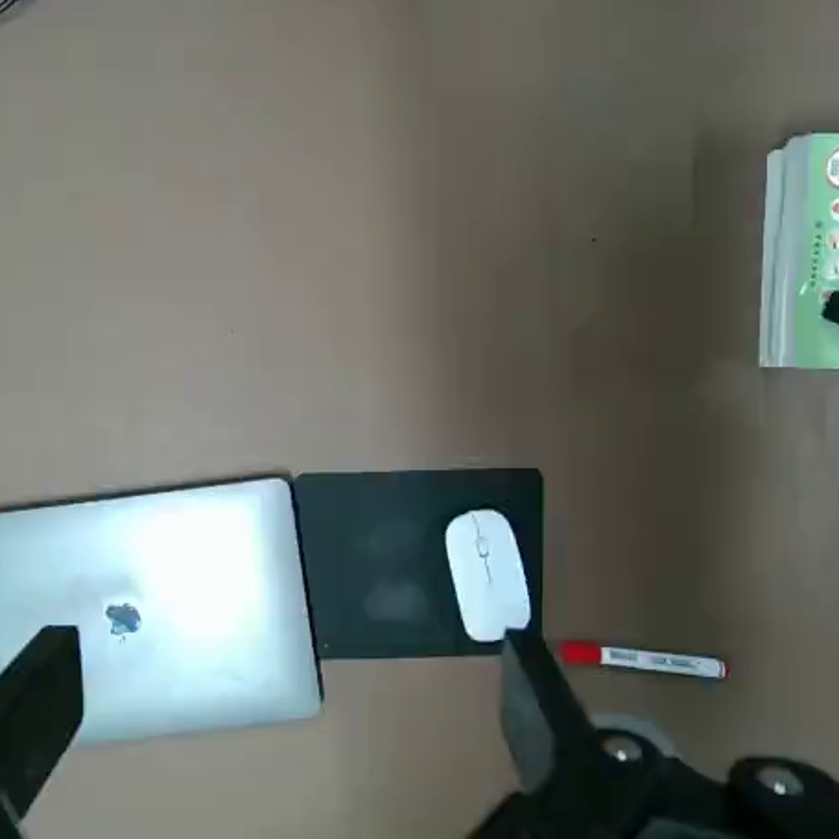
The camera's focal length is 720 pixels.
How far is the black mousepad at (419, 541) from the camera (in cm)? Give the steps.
Physical size: about 15.9 cm
Opposite edges: (418, 473), (423, 655)
Size in pixels = sqrt((423 - 418)^2 + (655 - 473)^2) = 182 px
Depth = focal length * physical size / size in pixels = 720 * 15.9 / 182 = 62.9 cm
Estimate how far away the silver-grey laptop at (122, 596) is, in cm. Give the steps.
Physical size: about 21.0 cm
Opposite edges: (110, 498), (139, 736)
Size in pixels = sqrt((139 - 110)^2 + (736 - 498)^2) = 240 px
Depth = focal length * physical size / size in pixels = 720 * 21.0 / 240 = 63.0 cm
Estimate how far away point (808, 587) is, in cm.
60.9
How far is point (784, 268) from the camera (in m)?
0.549
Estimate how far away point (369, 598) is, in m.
0.606
